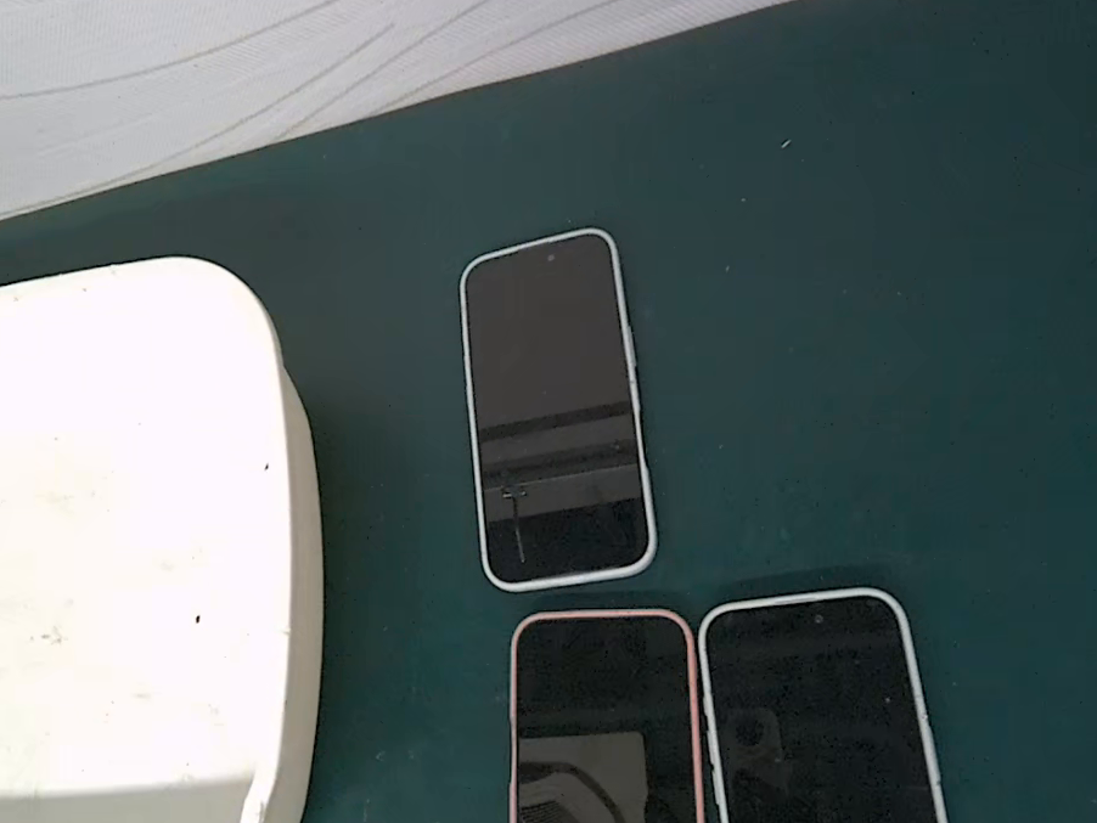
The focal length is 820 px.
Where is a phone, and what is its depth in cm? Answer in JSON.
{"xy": [550, 345], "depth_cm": 38.4}
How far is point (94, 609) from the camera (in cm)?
42.5
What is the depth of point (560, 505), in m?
0.362
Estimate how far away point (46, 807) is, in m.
0.403
